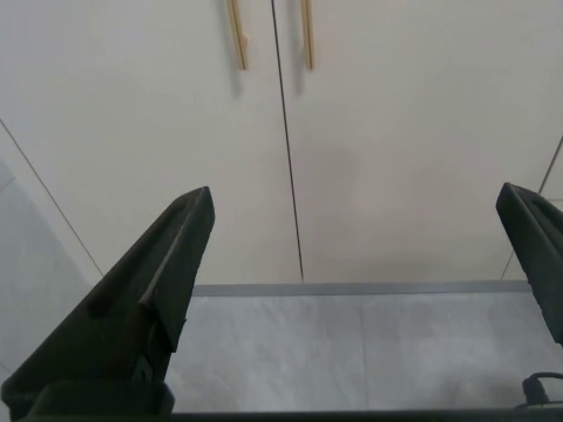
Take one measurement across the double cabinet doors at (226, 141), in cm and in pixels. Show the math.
True size ≈ 81.0 cm
Endpoints: (15, 141), (558, 141)
Size in pixels = 558 - 15 = 543 px
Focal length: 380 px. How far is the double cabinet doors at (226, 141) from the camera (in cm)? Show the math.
Distance from the camera = focal length · true size / size in pixels = 380 · 81.0 / 543 = 56.7 cm
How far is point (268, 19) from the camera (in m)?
0.453
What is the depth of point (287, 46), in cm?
47.3
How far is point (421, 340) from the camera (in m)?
0.807
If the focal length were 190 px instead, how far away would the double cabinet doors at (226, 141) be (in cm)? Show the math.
Distance from the camera = focal length · true size / size in pixels = 190 · 81.0 / 543 = 28.3 cm
